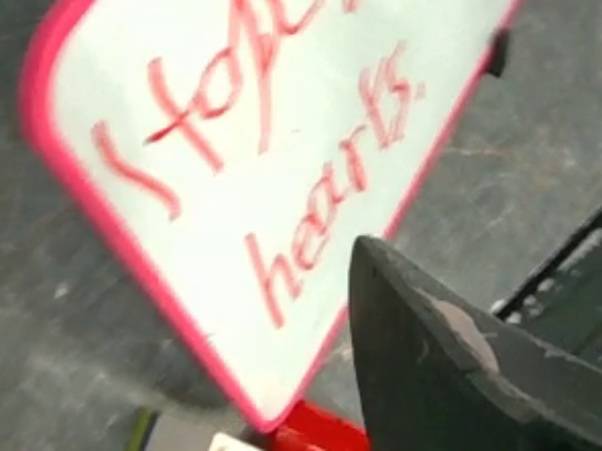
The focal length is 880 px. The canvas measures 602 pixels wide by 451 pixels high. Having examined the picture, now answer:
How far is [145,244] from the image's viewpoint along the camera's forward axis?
0.268 meters

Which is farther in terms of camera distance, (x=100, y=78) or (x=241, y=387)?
(x=241, y=387)

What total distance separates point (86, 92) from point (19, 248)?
197mm

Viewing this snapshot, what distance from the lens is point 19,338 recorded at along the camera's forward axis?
0.392 m

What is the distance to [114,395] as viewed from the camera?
415 millimetres

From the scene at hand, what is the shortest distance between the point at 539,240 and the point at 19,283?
323 millimetres

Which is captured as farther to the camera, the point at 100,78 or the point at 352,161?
the point at 352,161

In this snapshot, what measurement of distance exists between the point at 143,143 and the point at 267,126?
0.243ft

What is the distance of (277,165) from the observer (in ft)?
1.086

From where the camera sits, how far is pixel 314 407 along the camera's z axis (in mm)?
458

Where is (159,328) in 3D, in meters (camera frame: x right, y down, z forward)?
(-0.070, 0.050, 0.429)

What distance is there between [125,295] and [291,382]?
0.089 meters

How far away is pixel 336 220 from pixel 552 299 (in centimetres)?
21.4

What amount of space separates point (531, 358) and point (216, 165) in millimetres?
202

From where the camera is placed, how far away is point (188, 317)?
312 millimetres

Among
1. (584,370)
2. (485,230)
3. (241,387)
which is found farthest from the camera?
(485,230)

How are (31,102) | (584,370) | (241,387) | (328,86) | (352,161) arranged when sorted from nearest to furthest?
(584,370), (31,102), (328,86), (241,387), (352,161)

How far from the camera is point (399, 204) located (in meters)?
0.478

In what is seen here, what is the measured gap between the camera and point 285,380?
417 millimetres

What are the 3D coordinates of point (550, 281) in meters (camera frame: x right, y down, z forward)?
(0.149, 0.033, 0.569)

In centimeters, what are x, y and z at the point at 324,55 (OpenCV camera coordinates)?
(0.8, -6.4, 33.4)

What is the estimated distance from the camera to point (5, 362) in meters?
0.388

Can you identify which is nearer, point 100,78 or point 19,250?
point 100,78
